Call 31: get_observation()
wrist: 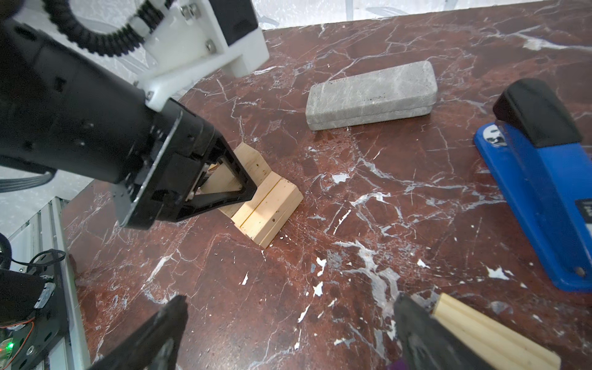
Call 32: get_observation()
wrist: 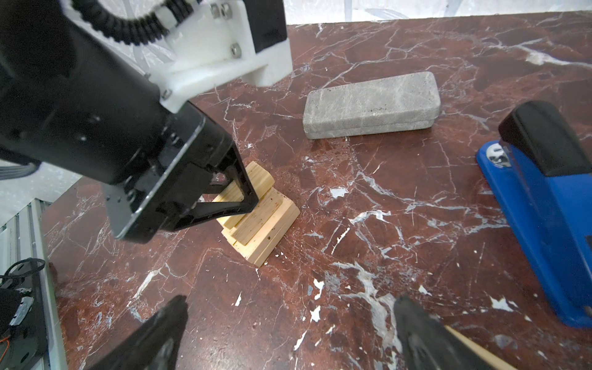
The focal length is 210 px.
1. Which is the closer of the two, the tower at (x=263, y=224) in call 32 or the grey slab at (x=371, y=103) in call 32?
Pretty sure it's the tower.
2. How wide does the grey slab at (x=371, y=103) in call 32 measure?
It's about 0.07 m across.
